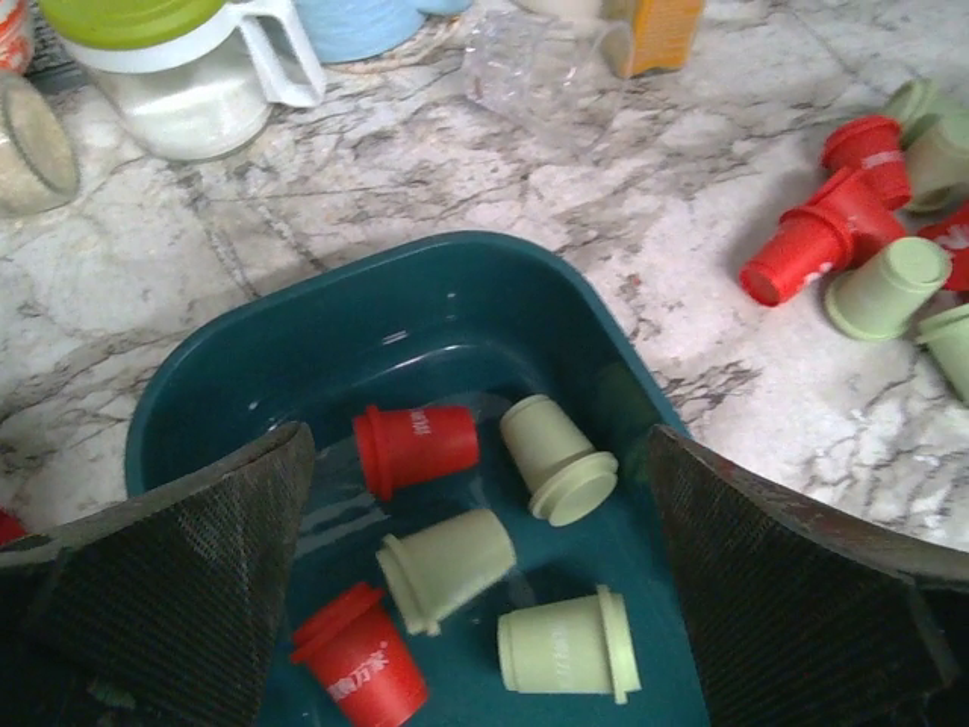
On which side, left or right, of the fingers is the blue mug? Left
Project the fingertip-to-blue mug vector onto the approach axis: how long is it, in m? Roughly 0.266 meters
